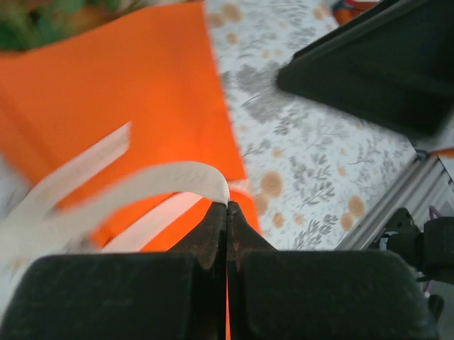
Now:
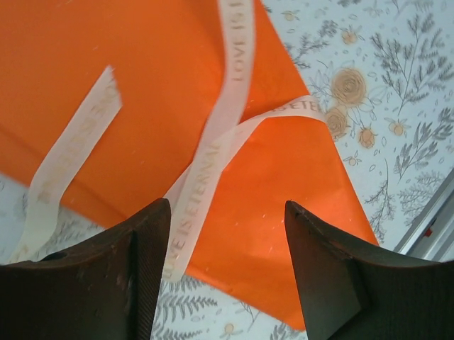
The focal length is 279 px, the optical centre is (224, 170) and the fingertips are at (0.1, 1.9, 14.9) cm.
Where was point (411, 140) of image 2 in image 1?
[306, 229]
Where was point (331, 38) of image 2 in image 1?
[266, 150]
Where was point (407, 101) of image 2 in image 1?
[306, 203]
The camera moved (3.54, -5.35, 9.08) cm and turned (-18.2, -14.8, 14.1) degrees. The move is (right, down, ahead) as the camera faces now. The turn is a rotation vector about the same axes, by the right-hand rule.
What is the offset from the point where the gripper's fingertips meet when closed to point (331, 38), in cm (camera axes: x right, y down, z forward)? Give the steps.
Match in image 1: (266, 150)
Lens distortion: small
Corrected for the turn = (266, 150) rotated by (18.2, 14.8, -14.1) degrees = (332, 29)
Disparity in y = 29 - 38 = -9 px, too small to triangulate
Depth ~ 28.2 cm
Right of the camera ~ 11.0 cm
Down from the camera ~ -13.5 cm
From the fingertips = (right, down, depth) - fingertips = (11.0, -13.5, 28.2) - (0.1, 1.9, 14.9) = (10.9, -15.4, 13.3) cm
Would the fingertips close on that exact spot? no
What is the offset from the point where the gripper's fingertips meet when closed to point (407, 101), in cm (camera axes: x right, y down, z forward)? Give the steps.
Match in image 1: (306, 203)
Lens distortion: small
Corrected for the turn = (306, 203) rotated by (18.2, 14.8, -14.1) degrees = (391, 78)
Disparity in y = 78 - 101 = -23 px
Pixels from centre = 78 - 170 = -92 px
Depth = (focal length * move down - pixels from centre * move ahead) / disparity = (279 * (-5.35) - (-92) * 9.08) / (-23) = (-1492.65 - (-835.36)) / (-23) = -657.29 / (-23) = 28.6 cm
Right of the camera ~ 19.1 cm
Down from the camera ~ -7.2 cm
From the fingertips = (right, down, depth) - fingertips = (19.1, -7.2, 28.6) - (0.1, 1.9, 14.9) = (19.0, -9.1, 13.7) cm
Would the fingertips close on that exact spot? no
